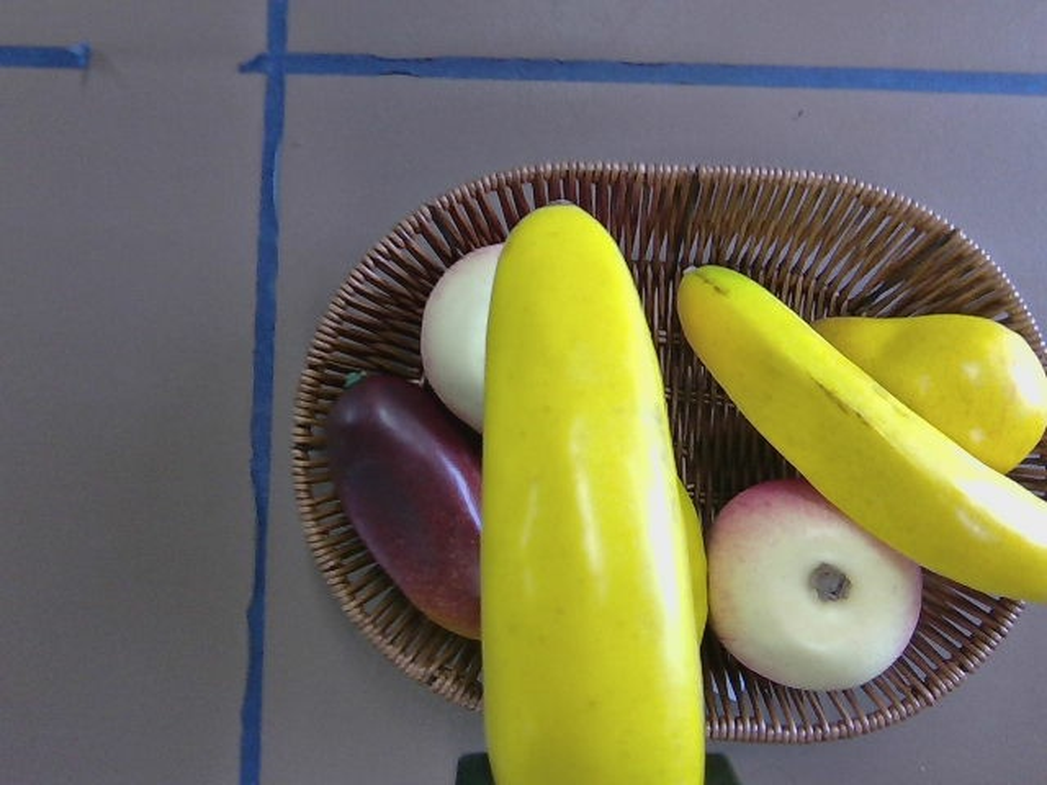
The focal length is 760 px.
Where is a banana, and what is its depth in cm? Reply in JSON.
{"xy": [895, 475], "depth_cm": 25.3}
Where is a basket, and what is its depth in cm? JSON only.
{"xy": [835, 244], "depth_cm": 32.5}
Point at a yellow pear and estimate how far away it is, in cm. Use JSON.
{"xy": [966, 372], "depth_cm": 27.1}
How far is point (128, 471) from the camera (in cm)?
35.8
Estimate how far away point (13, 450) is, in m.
0.360
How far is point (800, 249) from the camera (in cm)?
33.2
